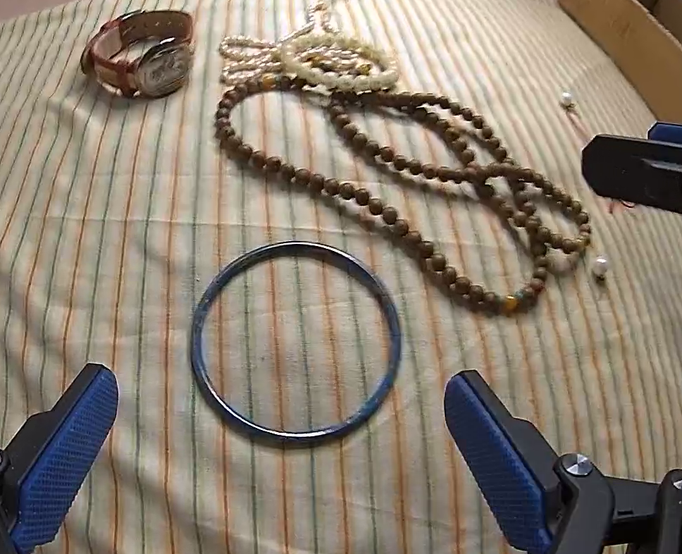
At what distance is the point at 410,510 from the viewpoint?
132 millimetres

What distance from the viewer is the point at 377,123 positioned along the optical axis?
19.7cm

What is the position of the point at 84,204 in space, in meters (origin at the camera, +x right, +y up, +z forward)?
(-0.105, 0.029, 0.155)

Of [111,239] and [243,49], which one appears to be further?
[243,49]

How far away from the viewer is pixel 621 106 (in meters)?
0.25

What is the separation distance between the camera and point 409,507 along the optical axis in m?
0.13

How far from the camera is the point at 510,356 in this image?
0.527 feet

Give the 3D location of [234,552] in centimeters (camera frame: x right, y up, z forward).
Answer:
(-3.0, -8.9, 11.6)

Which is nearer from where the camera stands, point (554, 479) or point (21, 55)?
point (554, 479)

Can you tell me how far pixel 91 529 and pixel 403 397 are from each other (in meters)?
0.12

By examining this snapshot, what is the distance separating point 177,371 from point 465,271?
11.6 cm

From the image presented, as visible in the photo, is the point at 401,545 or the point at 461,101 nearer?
the point at 401,545

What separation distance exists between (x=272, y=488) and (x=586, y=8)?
39.6 centimetres

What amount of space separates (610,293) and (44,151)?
27.7cm

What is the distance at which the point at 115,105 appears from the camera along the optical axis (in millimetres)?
179

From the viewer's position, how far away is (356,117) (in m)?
0.20

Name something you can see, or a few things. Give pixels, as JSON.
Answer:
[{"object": "long brown bead necklace", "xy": [429, 173]}, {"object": "blue bangle", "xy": [295, 342]}, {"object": "cream bead strand", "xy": [316, 54]}, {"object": "brown-strapped watch", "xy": [144, 53]}]

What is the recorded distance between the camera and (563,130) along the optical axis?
0.728ft
